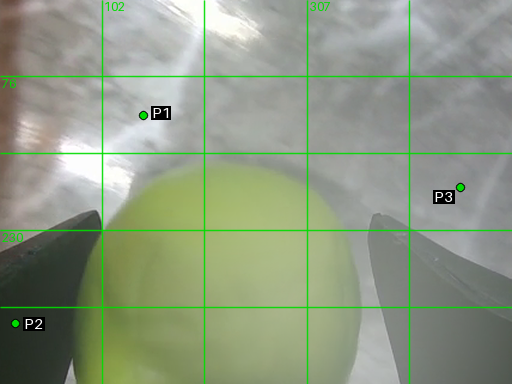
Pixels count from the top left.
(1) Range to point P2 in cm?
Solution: 9.8
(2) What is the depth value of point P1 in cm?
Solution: 16.0
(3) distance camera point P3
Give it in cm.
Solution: 15.8
